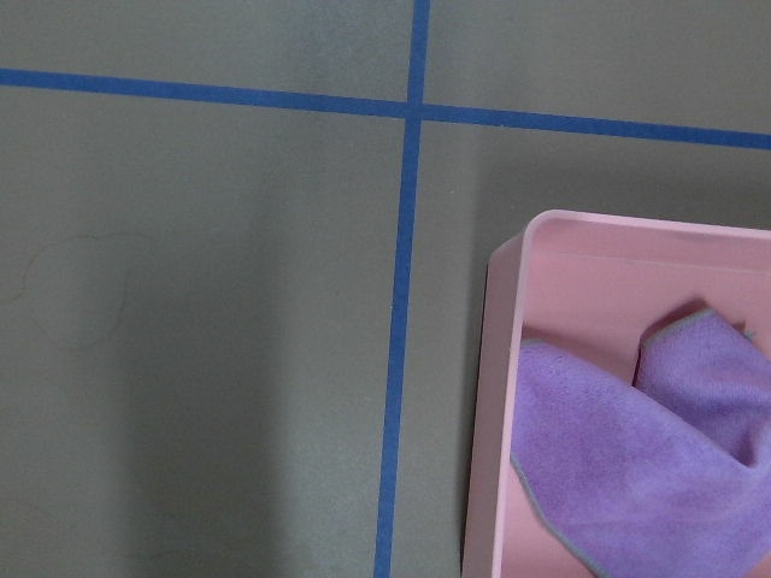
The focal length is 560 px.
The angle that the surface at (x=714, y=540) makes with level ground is 6°.
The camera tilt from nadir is 3°.
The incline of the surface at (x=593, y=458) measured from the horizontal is 42°.
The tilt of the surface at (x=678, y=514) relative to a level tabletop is 49°.
